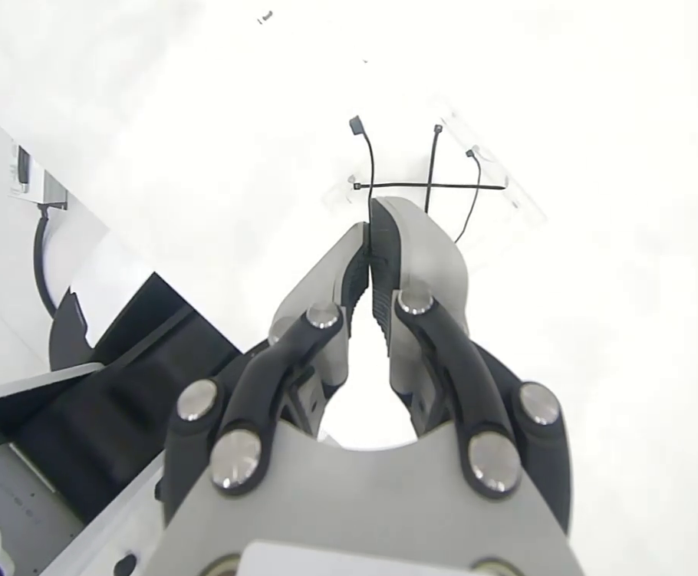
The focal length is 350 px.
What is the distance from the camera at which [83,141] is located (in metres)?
0.271

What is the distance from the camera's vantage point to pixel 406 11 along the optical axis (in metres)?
0.187

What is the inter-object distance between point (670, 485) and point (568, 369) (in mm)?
98

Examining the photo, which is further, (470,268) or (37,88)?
(37,88)

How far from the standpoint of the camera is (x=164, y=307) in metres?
0.698

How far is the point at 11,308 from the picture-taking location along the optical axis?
129.8 cm

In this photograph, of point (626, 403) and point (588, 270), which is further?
point (626, 403)

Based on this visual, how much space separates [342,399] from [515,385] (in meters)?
0.221

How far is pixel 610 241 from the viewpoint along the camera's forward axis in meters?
0.205

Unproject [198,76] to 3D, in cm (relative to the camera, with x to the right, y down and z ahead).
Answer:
(-11.2, -15.8, 23.3)

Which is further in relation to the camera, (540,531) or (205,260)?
(205,260)

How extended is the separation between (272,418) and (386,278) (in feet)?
0.174

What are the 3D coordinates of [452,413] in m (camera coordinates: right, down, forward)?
(0.021, 0.024, 0.073)

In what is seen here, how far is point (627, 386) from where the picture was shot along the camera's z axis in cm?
23.2

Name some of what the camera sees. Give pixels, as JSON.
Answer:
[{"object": "zip tie", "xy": [373, 162]}, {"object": "clear sheet", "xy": [508, 199]}]

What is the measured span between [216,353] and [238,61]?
572 mm

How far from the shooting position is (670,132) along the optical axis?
17.7cm

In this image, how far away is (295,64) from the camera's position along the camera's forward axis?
214 mm
